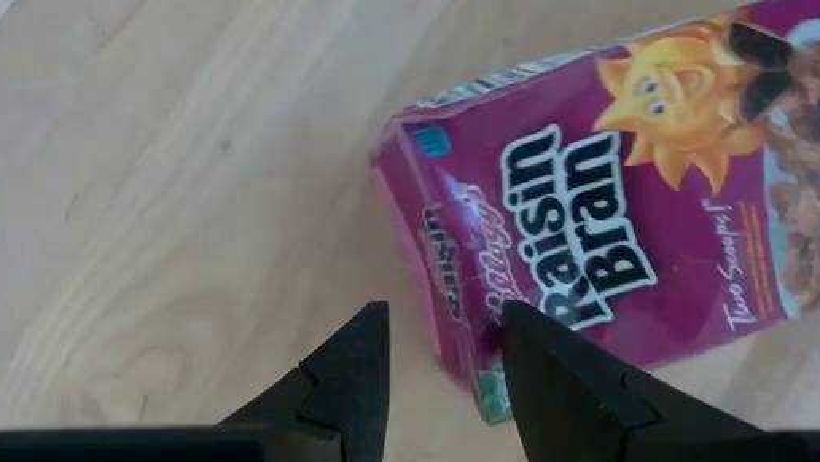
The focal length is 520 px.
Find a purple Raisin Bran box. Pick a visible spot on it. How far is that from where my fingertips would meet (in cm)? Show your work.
Where the fingertips would meet: at (442, 318), depth ≈ 11.0 cm
Purple Raisin Bran box: at (642, 185), depth ≈ 11.2 cm
Ahead = object depth - fingertip depth = 11.2 - 11.0 = 0.2 cm
Right of the fingertips ≈ 4.4 cm
Down from the fingertips ≈ -2.8 cm
Straight-line distance = √(ahead² + right² + down²) = √(0.2² + 4.4² + (-2.8)²) = 5.2 cm
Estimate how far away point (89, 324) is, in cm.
13.6
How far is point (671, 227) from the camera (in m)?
0.113
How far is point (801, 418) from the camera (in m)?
0.167
